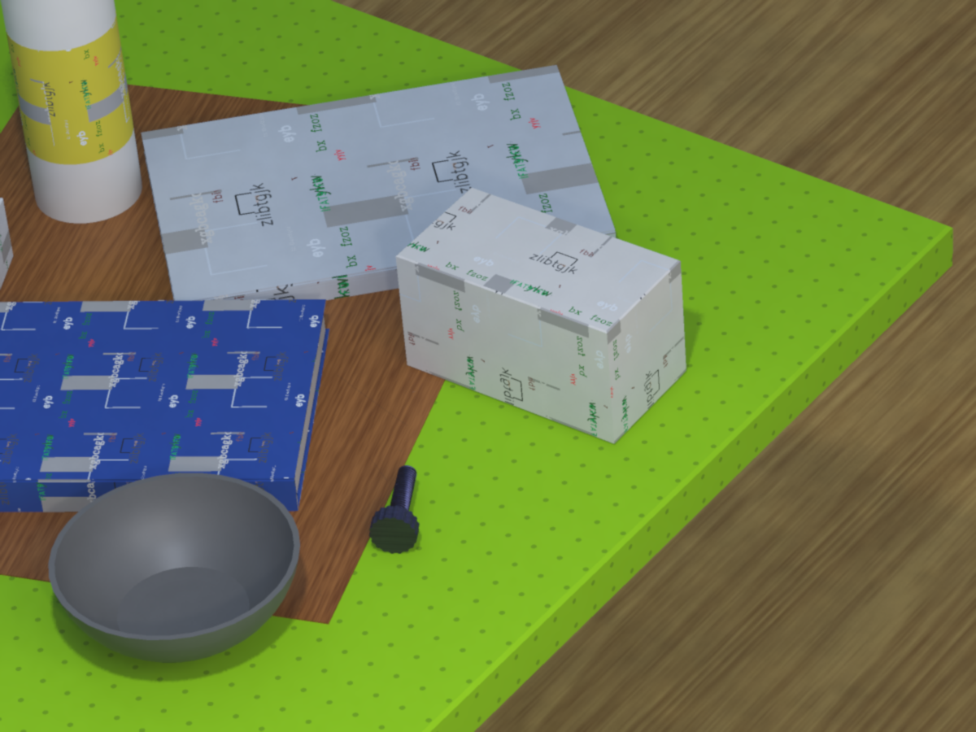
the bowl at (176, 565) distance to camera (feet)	6.5
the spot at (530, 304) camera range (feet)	6.6
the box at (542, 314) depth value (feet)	6.6
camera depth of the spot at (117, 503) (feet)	6.5
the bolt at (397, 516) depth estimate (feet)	6.5
